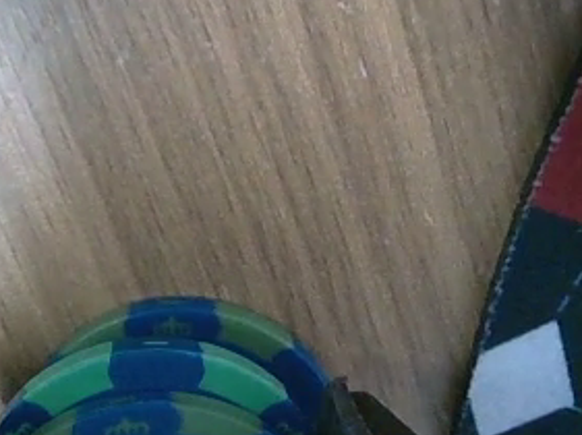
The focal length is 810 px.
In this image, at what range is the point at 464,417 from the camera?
105 millimetres

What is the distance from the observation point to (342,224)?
3.79 inches

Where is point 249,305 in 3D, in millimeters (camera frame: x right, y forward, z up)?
(-5, 99, -11)

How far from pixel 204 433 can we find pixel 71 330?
0.023m

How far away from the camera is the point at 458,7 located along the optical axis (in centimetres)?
8.8

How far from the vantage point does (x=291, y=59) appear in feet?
0.289

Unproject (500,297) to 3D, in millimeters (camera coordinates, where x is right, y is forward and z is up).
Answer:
(23, 99, -9)

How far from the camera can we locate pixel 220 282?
0.320 ft

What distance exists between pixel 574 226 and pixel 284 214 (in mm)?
32

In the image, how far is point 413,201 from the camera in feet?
0.315

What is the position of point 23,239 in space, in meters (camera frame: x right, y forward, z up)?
(-0.032, 0.093, -0.003)

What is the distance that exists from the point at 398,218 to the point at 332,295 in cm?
1.2

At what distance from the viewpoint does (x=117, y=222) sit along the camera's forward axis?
0.307 ft

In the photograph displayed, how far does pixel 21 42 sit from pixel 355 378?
57 mm

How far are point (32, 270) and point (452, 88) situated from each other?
5.3cm

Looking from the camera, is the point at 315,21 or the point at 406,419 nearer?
the point at 315,21

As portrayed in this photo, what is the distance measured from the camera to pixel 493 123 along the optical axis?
0.093 m

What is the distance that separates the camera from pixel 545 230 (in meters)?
0.096

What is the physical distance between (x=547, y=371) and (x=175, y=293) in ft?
0.147
